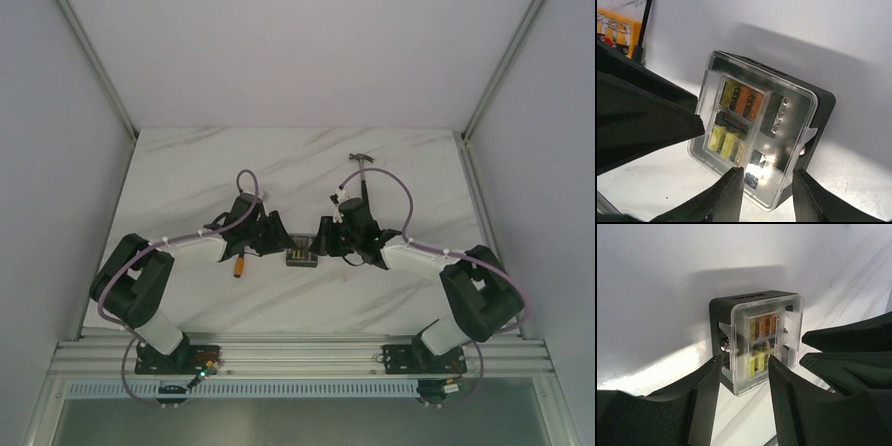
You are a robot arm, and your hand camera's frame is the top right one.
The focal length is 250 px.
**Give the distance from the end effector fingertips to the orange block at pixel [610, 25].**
25.4 centimeters

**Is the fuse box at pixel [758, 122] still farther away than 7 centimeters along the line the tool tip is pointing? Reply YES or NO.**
NO

